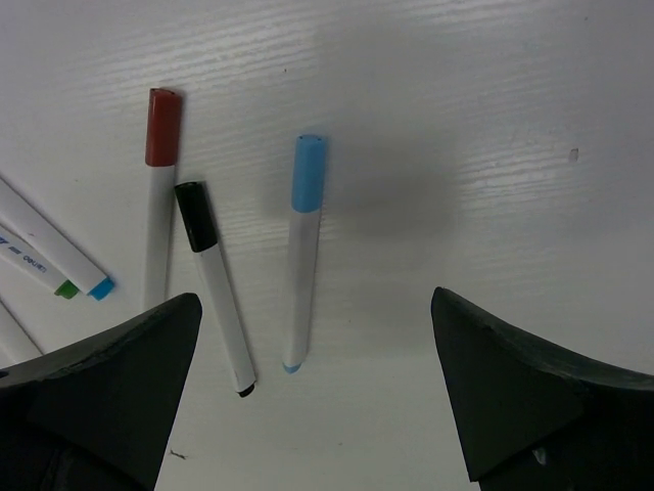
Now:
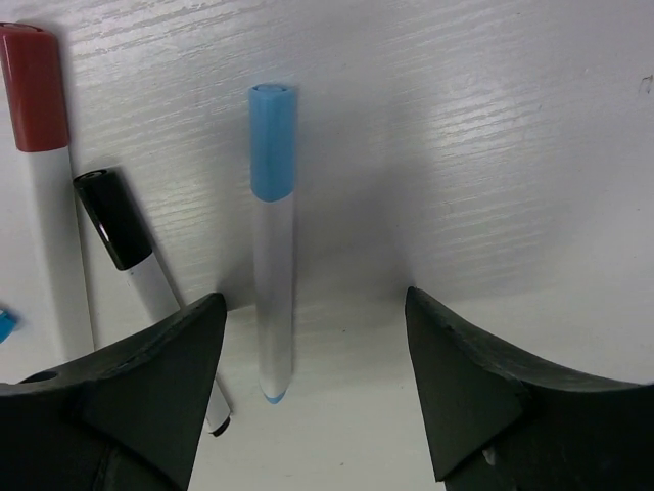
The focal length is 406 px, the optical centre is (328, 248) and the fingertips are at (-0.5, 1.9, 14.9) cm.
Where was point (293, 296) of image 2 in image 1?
[313, 287]
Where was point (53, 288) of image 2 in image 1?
[145, 262]
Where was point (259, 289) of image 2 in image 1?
[286, 278]
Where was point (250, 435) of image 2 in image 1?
[269, 402]
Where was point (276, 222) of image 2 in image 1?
[305, 228]
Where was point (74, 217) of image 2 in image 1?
[169, 211]
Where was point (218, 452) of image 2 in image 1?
[241, 414]
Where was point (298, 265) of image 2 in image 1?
[320, 263]
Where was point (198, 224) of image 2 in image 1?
[251, 226]
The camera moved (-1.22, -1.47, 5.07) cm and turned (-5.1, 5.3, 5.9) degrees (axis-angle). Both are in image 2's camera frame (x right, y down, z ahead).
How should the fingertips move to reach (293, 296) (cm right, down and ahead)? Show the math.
Same point in image 1: (313, 287)
Lens distortion: small
Without the rotation = (313, 287) rotated by (5.1, -5.3, -5.9) degrees = (278, 254)
Disparity in y = 254 - 296 = -42 px
Pixels from centre = 254 - 248 = 6 px
Depth = (focal length × move down - pixels from centre × move ahead) / disparity = (406 × (-1.47) - 6 × 5.07) / (-42) = (-596.82 - 30.42) / (-42) = -627.24 / (-42) = 14.9 cm
Right of the camera = (x - centre x) × depth / focal length = (293 - 328) × 14.9 / 406 = -1.3 cm
Down from the camera = (y - centre y) × depth / focal length = (296 - 248) × 14.9 / 406 = 1.8 cm
Offset = (right, down, depth) - fingertips = (-1.3, 1.8, 14.9) - (-0.5, 1.9, 14.9) = (-0.8, -0.1, 0.0) cm
If I closed now, would that point be between the fingertips? yes
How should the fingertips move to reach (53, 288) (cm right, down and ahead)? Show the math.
Same point in image 1: (145, 262)
Lens distortion: small
Without the rotation = (145, 262) rotated by (5.1, -5.3, -5.9) degrees = (99, 247)
Disparity in x = 99 - 53 = 46 px
Pixels from centre = 99 - 328 = -229 px
Depth = (focal length × move right - pixels from centre × move ahead) / disparity = (406 × (-1.22) - (-229) × 5.07) / 46 = (-495.32 - (-1161.03)) / 46 = 665.71 / 46 = 14.5 cm
Right of the camera ≈ -10.0 cm
Down from the camera ≈ 1.5 cm
Offset = (right, down, depth) - fingertips = (-10.0, 1.5, 14.5) - (-0.5, 1.9, 14.9) = (-9.5, -0.4, -0.4) cm
If I closed now, would that point be between the fingertips? no
